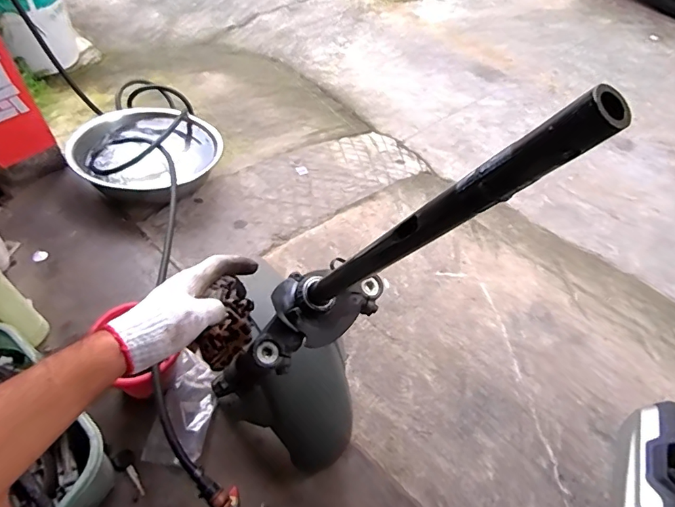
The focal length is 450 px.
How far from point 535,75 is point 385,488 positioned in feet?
7.262

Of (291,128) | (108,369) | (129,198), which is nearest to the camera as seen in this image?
(108,369)

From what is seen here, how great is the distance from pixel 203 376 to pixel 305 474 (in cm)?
26.1

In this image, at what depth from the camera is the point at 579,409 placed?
0.985 m

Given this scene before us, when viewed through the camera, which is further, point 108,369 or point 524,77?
point 524,77

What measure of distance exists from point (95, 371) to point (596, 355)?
3.751ft

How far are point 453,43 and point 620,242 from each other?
1487 mm

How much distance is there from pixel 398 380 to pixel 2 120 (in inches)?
42.11

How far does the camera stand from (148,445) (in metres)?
0.803

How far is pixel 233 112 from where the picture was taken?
1651mm

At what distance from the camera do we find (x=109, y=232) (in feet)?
3.619

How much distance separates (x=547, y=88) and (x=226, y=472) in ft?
7.051

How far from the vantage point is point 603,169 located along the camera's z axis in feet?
5.799

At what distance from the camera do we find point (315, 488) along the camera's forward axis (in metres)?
0.777

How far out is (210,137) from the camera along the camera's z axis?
1.263 meters

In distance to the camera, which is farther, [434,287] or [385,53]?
[385,53]

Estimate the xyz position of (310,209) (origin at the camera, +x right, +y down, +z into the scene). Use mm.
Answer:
(-75, -122, 1266)

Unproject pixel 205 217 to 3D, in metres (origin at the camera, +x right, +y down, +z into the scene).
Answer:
(-0.341, -0.092, 1.175)

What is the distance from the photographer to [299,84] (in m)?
1.912

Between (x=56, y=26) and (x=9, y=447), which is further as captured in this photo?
(x=56, y=26)

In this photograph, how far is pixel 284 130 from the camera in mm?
1604

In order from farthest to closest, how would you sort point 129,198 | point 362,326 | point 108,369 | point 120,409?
point 129,198 → point 362,326 → point 120,409 → point 108,369

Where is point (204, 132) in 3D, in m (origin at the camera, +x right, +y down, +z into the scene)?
(-0.380, -0.346, 1.298)
